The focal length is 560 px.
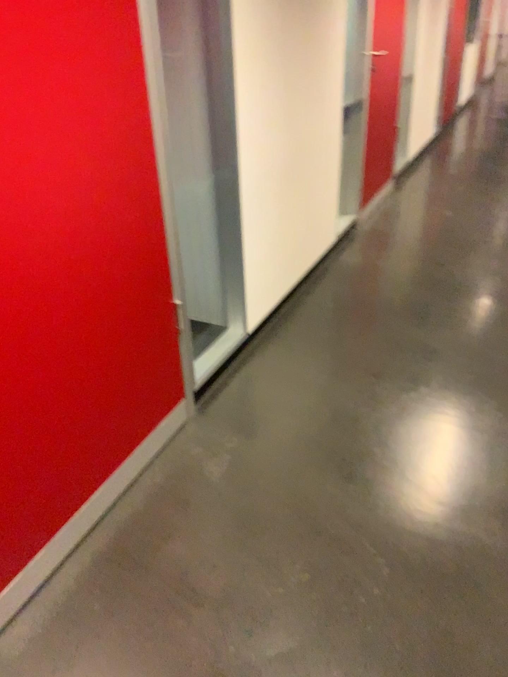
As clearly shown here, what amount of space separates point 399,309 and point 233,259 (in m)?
0.95

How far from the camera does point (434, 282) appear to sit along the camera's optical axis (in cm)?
309

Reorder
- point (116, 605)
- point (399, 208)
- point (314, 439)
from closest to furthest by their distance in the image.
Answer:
point (116, 605) → point (314, 439) → point (399, 208)

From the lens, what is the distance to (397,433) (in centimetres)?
200

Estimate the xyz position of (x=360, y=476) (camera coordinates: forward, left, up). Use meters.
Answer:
(1.83, -0.35, -0.47)

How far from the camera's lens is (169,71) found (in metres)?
2.13

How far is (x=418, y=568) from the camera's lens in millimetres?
1523

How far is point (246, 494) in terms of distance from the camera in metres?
1.79

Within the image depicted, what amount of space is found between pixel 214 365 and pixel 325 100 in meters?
1.51

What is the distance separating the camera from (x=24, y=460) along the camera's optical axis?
4.49 ft

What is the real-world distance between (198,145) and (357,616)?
68.4 inches

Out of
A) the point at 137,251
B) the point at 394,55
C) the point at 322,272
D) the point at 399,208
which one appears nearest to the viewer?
the point at 137,251

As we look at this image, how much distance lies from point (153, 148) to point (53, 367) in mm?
688

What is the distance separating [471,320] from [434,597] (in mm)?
1577

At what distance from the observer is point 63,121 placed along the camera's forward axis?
1.29 metres

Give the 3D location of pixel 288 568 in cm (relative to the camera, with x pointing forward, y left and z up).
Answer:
(154, -10, -65)

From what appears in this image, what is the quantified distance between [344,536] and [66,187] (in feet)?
3.95

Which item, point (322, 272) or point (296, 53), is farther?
point (322, 272)

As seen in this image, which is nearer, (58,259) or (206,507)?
(58,259)

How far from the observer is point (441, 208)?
423 cm

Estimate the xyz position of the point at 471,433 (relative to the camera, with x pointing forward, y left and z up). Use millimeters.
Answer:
(1991, -769, -362)

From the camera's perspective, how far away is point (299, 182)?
2.71 m

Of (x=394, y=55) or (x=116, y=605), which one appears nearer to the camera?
(x=116, y=605)
